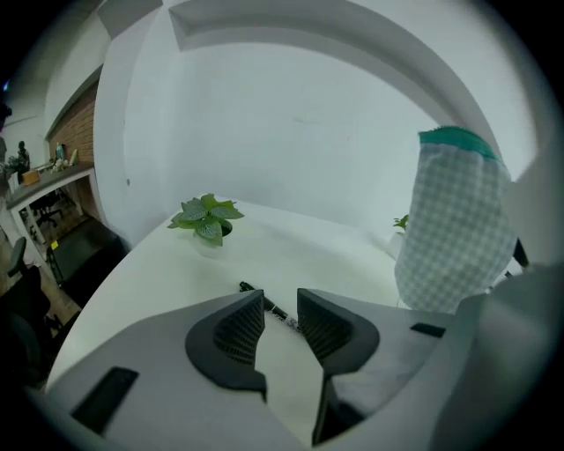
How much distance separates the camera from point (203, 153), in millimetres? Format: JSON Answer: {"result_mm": 441}
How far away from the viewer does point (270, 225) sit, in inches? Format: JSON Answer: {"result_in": 12.3}
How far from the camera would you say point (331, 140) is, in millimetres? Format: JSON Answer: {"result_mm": 398}
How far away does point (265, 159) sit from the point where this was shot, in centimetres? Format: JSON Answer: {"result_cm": 44.5}
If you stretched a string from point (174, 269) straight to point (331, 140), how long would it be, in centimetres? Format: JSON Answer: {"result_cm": 53.7}
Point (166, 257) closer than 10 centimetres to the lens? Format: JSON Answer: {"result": false}
